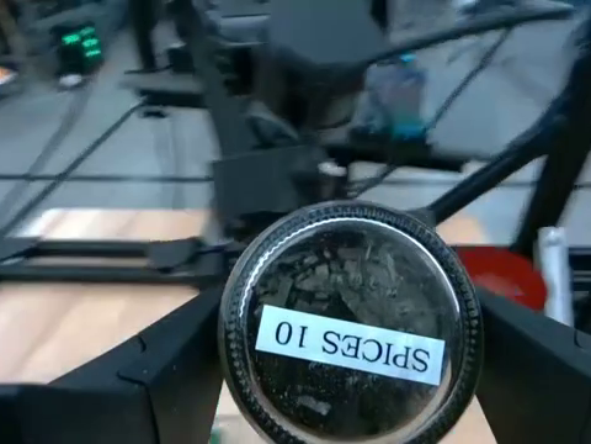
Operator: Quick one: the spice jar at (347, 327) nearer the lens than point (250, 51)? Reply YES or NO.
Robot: YES.
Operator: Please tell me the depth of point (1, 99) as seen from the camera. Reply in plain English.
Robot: It's about 3.597 meters away.
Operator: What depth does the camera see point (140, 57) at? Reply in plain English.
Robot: Somewhere near 0.863 meters.
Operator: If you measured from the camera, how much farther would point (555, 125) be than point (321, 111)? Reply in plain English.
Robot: It's 0.161 meters farther away.
